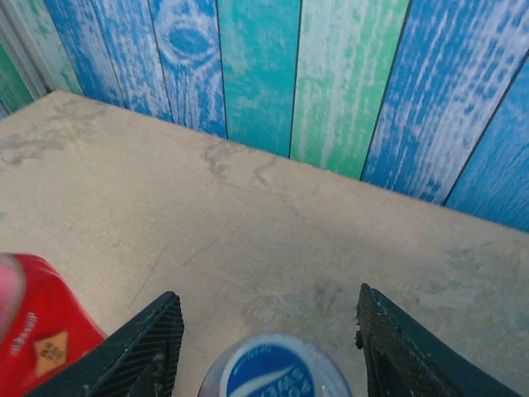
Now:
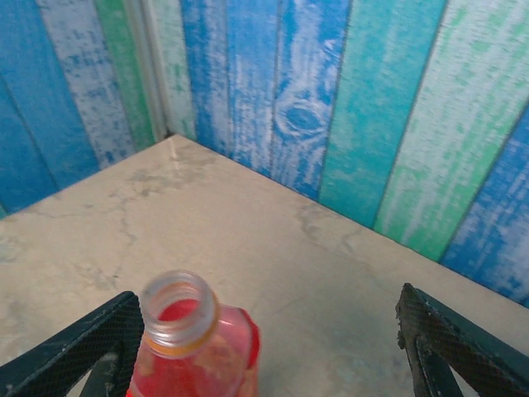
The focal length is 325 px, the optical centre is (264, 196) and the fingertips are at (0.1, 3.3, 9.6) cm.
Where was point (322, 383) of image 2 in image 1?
[238, 330]
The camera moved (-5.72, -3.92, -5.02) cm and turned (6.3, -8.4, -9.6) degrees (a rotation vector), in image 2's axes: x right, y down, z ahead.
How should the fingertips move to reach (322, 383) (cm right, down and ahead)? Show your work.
Same point in image 1: (238, 330)
Lens distortion: small
Without the rotation = (238, 330) rotated by (-6.3, 8.4, 9.6) degrees = (259, 370)
Shift in x = 259 - 322 = -63 px
Pixels from centre = 259 - 264 = -5 px
Depth = (focal length * move right - pixels from centre * move ahead) / shift = (325 * (-5.72) - (-5) * (-5.02)) / (-63) = (-1859 - 25.1) / (-63) = -1884.1 / (-63) = 29.9 cm
Right of the camera = (x - centre x) * depth / focal length = (322 - 264) * 29.9 / 325 = 5.3 cm
Down from the camera = (y - centre y) * depth / focal length = (383 - 196) * 29.9 / 325 = 17.2 cm
Offset = (right, down, depth) - fingertips = (5.3, 17.2, 29.9) - (0.1, 3.3, 9.6) = (5.2, 13.9, 20.3) cm
Is that point where the fingertips would close? no
